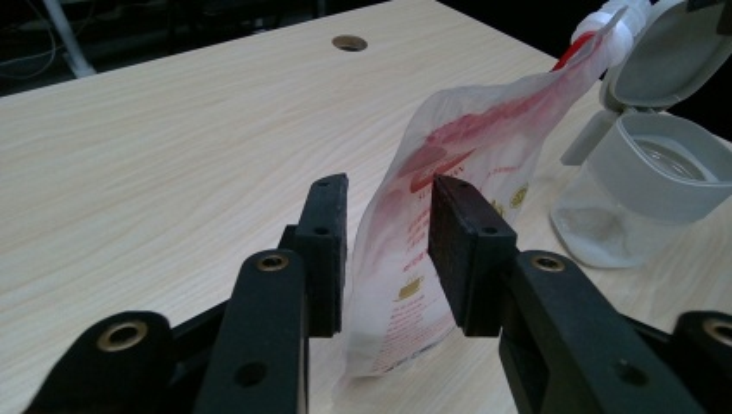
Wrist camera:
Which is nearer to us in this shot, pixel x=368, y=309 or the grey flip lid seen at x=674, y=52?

I'd say pixel x=368, y=309.

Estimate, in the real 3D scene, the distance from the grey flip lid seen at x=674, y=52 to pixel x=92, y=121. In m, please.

Best guess: 0.481 m.

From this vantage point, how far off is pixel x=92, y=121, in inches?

Depth: 13.7 in.

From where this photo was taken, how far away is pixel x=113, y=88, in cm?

The depth is 38.6 cm.

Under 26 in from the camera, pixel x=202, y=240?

yep

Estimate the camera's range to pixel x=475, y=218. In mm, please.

Roughly 85 mm.

